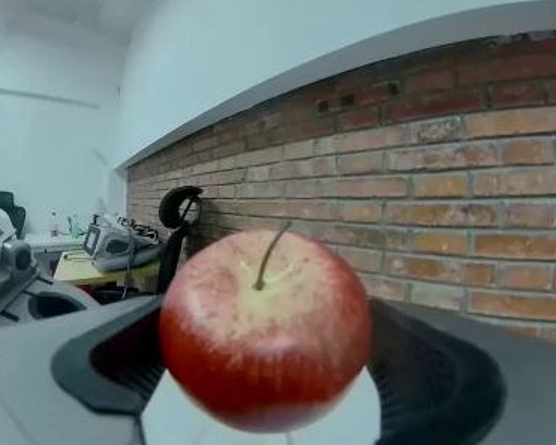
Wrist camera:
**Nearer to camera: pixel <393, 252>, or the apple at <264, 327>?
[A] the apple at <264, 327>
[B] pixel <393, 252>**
A

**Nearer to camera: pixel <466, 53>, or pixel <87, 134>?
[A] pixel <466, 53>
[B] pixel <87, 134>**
A

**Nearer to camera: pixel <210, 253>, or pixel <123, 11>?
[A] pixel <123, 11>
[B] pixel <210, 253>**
B

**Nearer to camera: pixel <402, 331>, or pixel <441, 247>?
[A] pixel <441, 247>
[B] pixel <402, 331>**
B

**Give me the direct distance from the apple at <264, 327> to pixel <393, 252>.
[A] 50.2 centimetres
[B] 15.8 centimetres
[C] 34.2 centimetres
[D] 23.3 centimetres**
A

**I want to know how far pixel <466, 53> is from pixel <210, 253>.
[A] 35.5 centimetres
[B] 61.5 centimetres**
B

